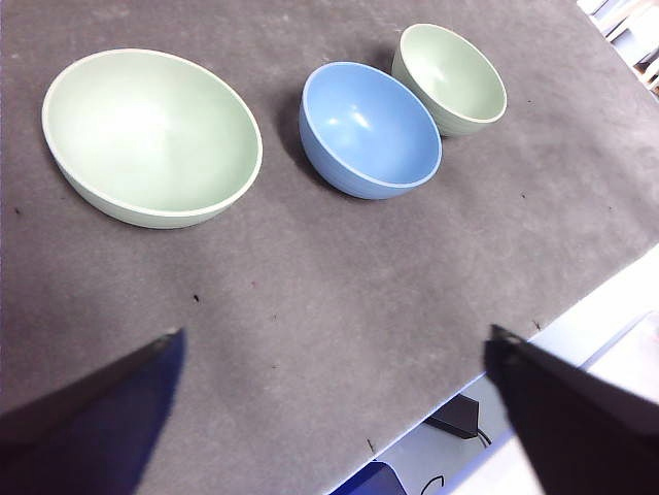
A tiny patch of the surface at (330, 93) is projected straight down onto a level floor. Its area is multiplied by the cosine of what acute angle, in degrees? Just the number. 63
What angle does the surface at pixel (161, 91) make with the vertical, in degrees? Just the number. 25
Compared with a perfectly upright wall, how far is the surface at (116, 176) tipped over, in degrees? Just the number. 80
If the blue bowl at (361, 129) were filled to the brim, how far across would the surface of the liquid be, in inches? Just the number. 5
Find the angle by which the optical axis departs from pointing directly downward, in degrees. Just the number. 38
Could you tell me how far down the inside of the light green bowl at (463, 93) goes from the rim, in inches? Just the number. 2
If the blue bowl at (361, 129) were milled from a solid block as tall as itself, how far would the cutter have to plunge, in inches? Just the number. 2
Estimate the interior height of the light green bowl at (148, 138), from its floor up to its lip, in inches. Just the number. 2
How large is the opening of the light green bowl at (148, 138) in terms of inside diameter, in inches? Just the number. 5
